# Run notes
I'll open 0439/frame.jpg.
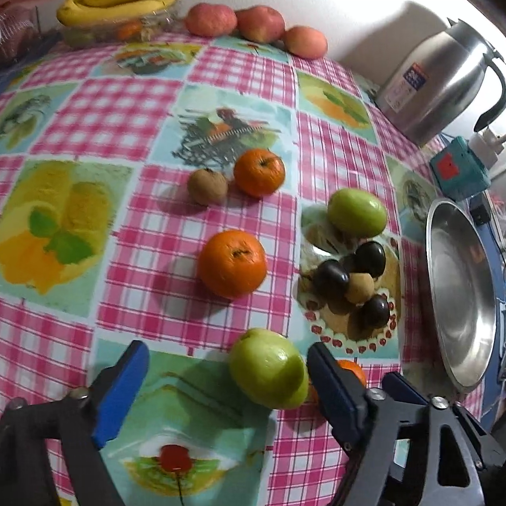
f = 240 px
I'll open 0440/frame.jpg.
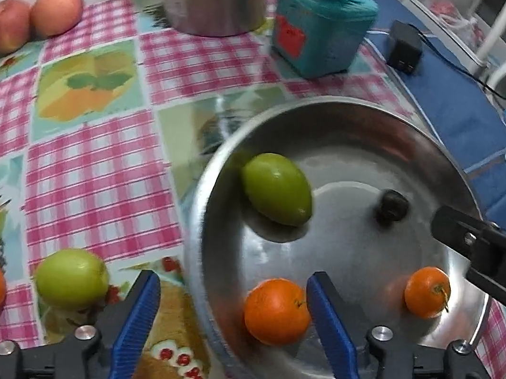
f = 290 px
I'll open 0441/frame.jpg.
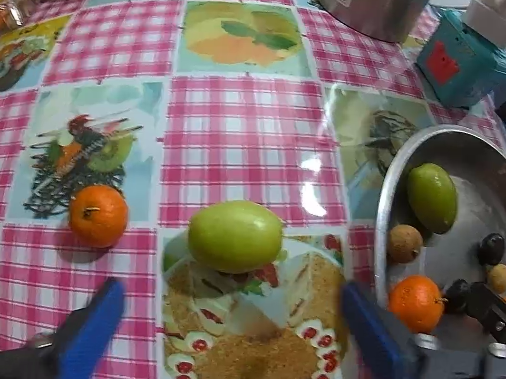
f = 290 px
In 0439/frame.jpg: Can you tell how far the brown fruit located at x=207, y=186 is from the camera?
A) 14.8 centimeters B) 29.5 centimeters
A
